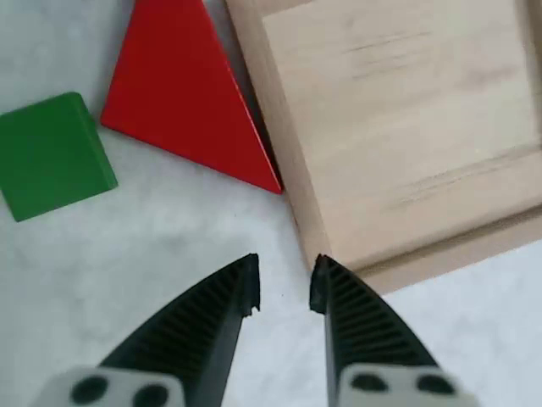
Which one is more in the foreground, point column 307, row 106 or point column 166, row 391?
point column 166, row 391

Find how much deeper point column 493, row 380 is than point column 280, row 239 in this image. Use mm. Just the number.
25

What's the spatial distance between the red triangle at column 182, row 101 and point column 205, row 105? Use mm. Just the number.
8

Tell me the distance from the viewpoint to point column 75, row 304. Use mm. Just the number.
150

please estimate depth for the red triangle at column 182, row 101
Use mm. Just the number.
137

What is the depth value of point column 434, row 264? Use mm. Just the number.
165

